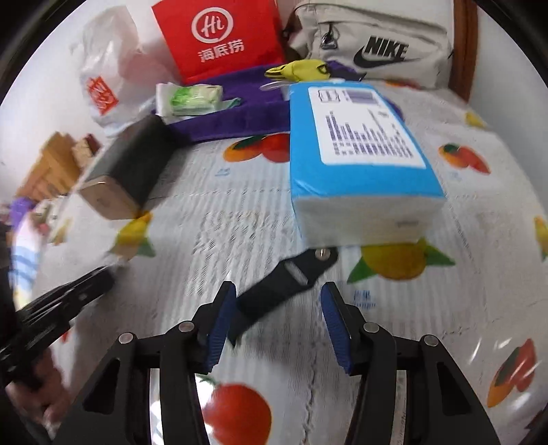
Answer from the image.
| the small green tissue packet located at 195,99 to the blue-and-white soft tissue pack located at 360,161 straight line | 27 cm |
| the spot at 137,132 to the spot at 158,109 straight line | 10 cm |
| the spot at 226,168 to the spot at 287,262 straight line | 12 cm |
| the spot at 366,118 to the spot at 233,175 straight line | 13 cm |
| the spot at 226,168 depth beyond the blue-and-white soft tissue pack located at 360,161 | 10 cm |
| camera range to the small green tissue packet located at 195,99 | 25 cm |
| distance from camera to the spot at 307,134 | 12 cm |
